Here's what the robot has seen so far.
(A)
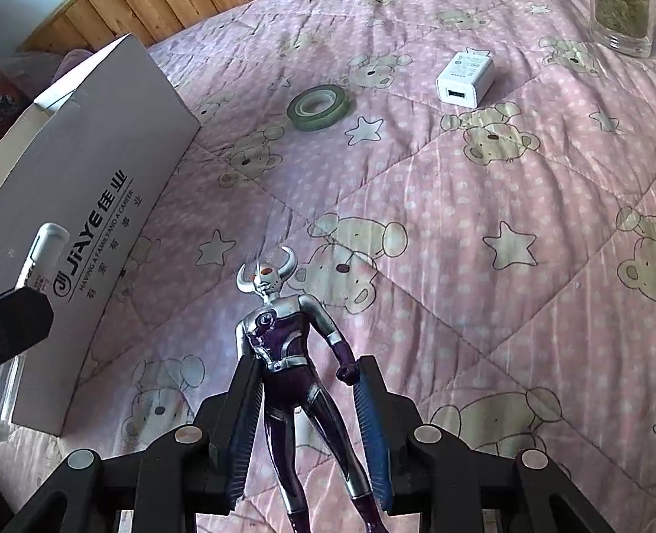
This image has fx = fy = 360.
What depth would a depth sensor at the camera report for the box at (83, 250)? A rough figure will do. Roughly 21 centimeters.
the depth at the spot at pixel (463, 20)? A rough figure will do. Roughly 28 centimeters.
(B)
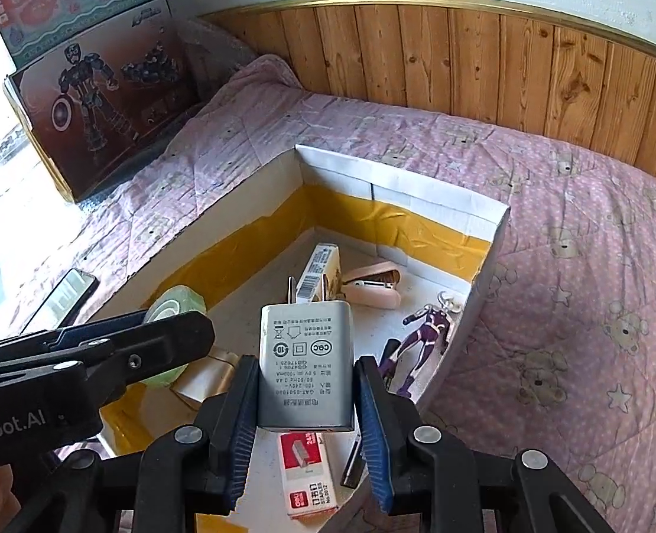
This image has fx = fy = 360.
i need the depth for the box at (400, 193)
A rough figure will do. Roughly 31 centimeters.
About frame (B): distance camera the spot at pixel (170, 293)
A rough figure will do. Roughly 16 centimeters.
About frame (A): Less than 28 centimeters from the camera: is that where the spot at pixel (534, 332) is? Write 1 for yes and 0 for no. 1
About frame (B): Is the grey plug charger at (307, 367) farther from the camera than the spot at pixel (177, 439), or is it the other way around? The grey plug charger at (307, 367).
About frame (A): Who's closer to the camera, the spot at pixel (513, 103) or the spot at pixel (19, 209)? The spot at pixel (19, 209).
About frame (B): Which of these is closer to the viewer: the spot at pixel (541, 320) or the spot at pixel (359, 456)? The spot at pixel (359, 456).
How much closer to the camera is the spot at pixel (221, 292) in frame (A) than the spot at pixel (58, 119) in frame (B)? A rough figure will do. 33 centimeters.
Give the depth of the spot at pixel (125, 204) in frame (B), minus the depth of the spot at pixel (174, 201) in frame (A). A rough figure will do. 29 centimeters.
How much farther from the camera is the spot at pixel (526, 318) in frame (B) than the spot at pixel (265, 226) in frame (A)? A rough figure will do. 10 centimeters.
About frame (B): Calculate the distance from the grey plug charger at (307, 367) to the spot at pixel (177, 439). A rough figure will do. Roughly 5 centimeters.
